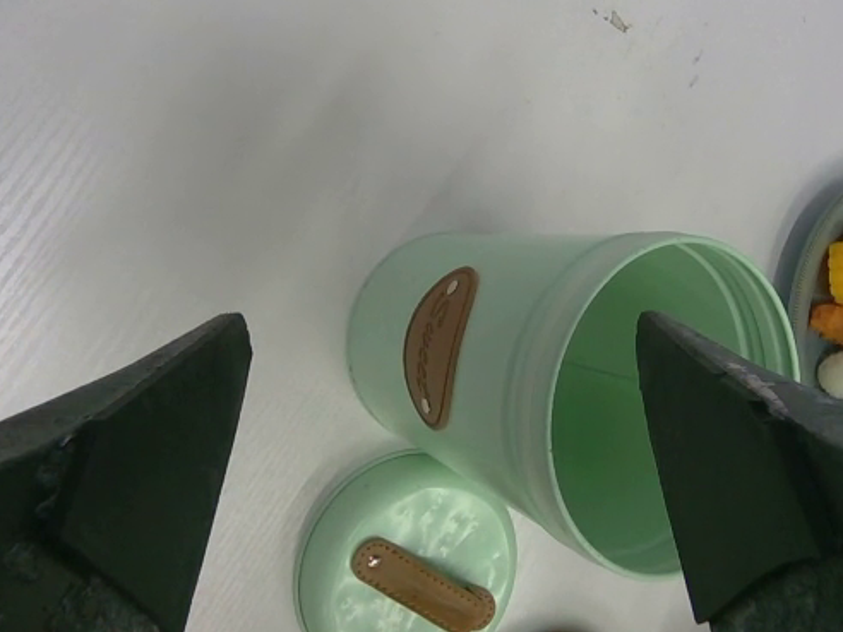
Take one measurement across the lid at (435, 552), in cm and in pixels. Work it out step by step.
True size ~ 10.3 cm
Edges: (302, 552), (514, 552)
Apparent size = 514 - 302 = 212 px
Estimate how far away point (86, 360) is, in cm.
25.8
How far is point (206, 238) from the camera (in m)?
0.279
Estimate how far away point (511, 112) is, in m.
0.348
